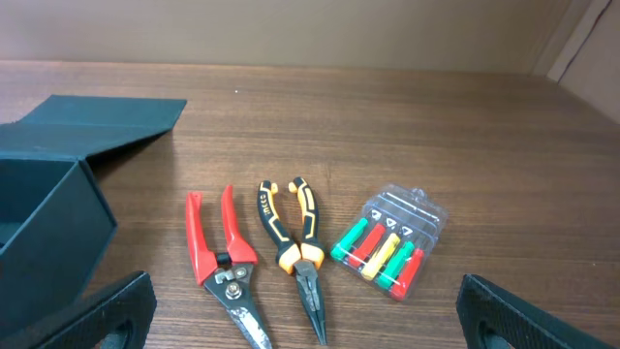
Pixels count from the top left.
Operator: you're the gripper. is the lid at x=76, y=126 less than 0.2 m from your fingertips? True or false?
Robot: False.
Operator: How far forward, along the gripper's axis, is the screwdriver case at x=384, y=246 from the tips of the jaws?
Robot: Looks like 15.5 cm.
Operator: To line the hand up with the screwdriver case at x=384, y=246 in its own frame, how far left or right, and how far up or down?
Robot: It's 6.7 cm right and 10.3 cm down.
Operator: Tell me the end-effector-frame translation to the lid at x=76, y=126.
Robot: It's 30.4 cm left, 4.2 cm down and 32.1 cm forward.
